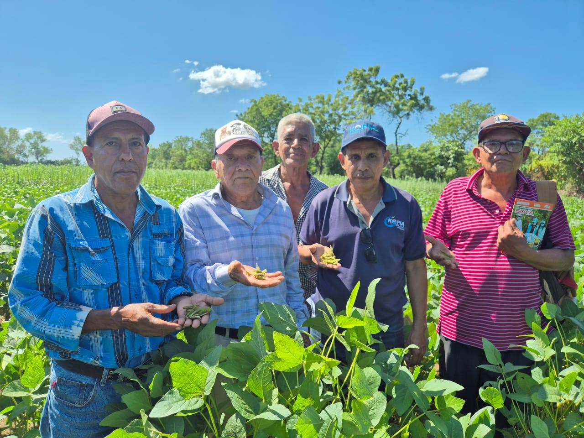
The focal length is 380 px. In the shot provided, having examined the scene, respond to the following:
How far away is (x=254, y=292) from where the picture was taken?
1.96 meters

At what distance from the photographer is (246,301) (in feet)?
6.40

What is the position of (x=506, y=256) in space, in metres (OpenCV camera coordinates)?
(1.22, 0.21, 2.18)

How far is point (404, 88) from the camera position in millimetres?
42906

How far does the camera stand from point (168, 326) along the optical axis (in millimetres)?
1340

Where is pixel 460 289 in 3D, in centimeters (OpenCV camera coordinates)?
(102, 43, 231)

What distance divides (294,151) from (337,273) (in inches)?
47.5

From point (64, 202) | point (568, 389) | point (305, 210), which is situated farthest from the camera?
point (305, 210)

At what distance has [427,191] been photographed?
21.6m

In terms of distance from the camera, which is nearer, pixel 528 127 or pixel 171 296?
pixel 171 296

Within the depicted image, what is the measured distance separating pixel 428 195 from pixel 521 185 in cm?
1674

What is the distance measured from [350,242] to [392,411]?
1.22 meters

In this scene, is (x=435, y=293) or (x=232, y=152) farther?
(x=435, y=293)

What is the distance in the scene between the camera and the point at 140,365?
1.55 metres

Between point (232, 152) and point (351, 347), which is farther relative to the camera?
point (232, 152)

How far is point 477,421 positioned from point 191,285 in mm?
1267

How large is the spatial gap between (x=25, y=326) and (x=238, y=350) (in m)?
0.89

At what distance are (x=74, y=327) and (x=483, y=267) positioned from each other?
6.79 feet

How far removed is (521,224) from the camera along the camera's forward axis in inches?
82.0

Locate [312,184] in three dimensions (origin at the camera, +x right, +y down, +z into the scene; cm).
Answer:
(17, -29, 315)

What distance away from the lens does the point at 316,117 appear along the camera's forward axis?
4459 cm

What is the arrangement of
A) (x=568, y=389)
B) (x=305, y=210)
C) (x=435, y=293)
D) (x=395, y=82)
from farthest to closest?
(x=395, y=82)
(x=435, y=293)
(x=305, y=210)
(x=568, y=389)

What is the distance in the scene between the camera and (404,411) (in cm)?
95
